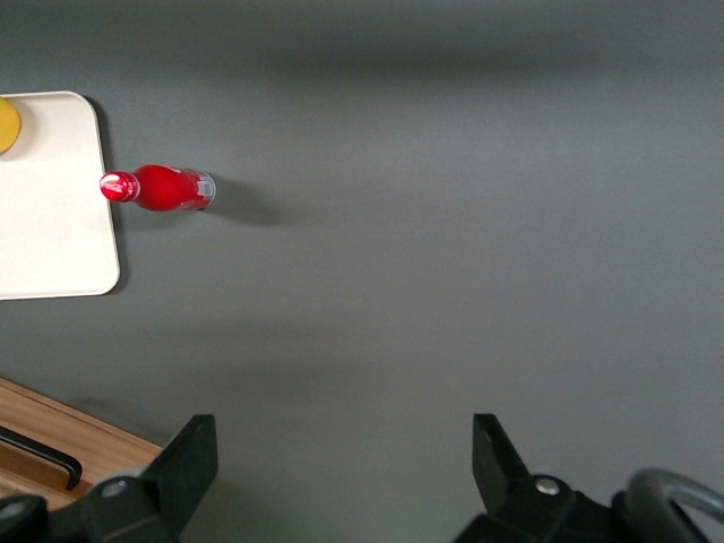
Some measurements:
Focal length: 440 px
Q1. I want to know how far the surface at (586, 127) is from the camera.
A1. About 561 mm.

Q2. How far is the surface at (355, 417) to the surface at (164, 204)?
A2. Close to 375 mm.

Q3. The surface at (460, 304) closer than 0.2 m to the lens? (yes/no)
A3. No.

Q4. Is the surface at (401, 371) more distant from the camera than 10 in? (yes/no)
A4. Yes.

